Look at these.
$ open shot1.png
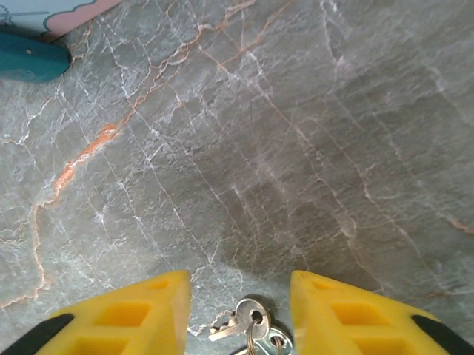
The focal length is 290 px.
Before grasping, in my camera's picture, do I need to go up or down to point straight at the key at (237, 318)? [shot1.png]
Down.
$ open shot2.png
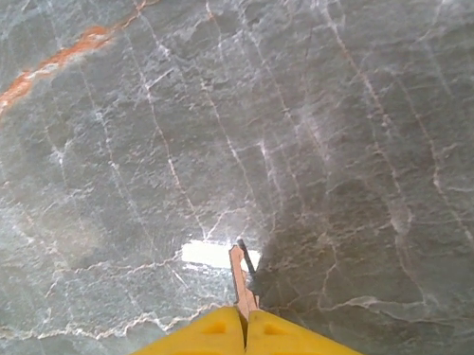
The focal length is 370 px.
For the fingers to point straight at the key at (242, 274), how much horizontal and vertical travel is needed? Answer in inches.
0.1in left and 0.3in up.
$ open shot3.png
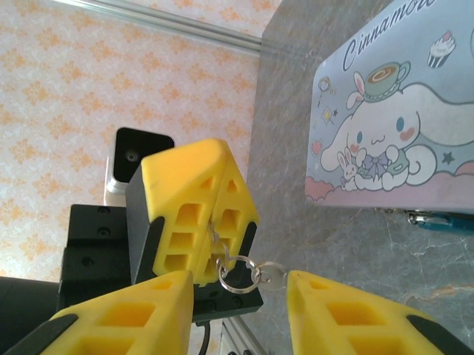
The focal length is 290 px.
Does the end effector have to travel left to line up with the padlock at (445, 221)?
No.
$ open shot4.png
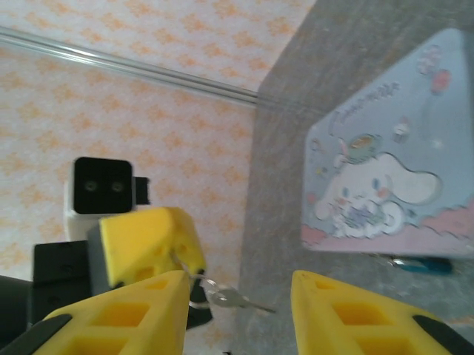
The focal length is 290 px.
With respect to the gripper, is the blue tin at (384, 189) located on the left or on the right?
Right.
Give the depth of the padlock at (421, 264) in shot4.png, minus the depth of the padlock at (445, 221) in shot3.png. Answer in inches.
1.3in.
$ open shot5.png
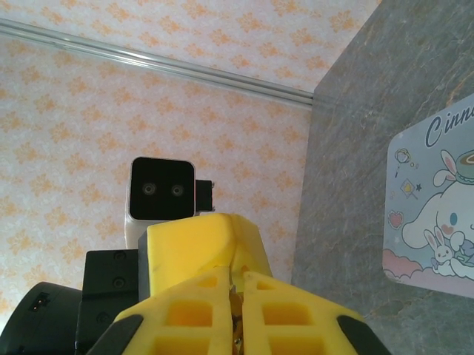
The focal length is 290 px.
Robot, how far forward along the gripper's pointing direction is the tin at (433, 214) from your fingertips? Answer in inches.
4.0in.
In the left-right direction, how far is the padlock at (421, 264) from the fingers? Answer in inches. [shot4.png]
5.2in right.
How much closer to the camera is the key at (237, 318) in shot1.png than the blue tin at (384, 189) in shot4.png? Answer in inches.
3.4in.
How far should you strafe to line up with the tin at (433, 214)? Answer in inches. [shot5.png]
5.4in right.
